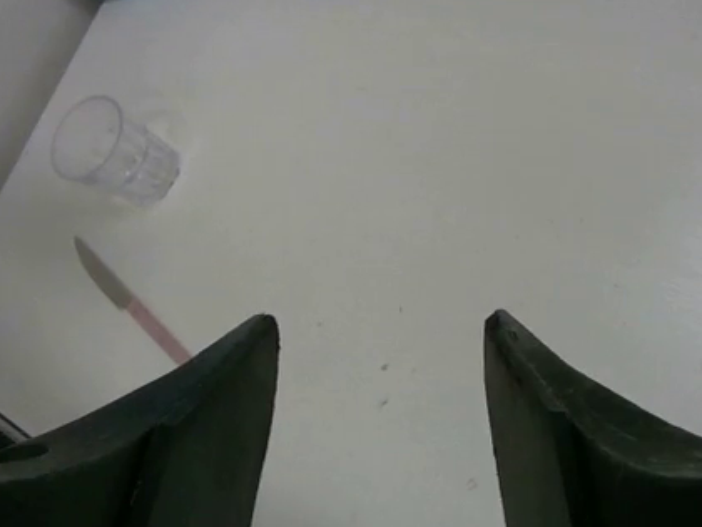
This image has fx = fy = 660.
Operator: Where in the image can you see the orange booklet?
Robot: No orange booklet in view.
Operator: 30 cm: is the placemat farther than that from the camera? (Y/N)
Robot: Placemat not found.
